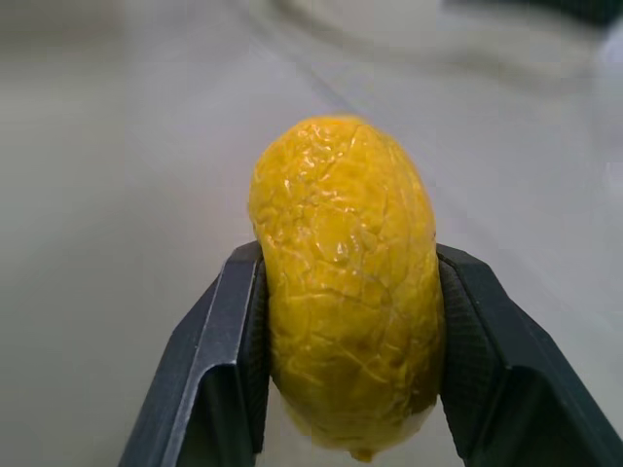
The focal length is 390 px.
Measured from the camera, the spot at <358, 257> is 66 mm away.
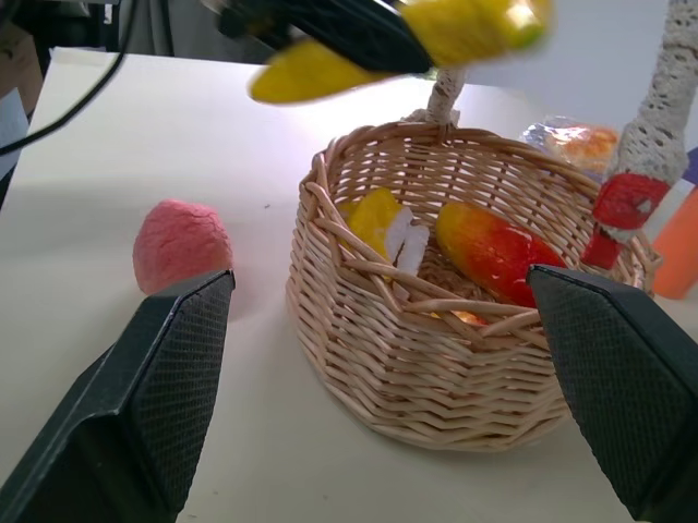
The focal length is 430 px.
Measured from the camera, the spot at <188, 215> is 245 mm away.
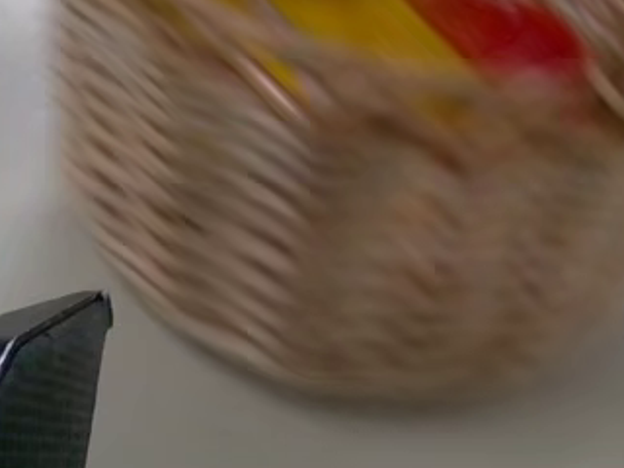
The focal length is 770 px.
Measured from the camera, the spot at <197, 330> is 197 mm away.
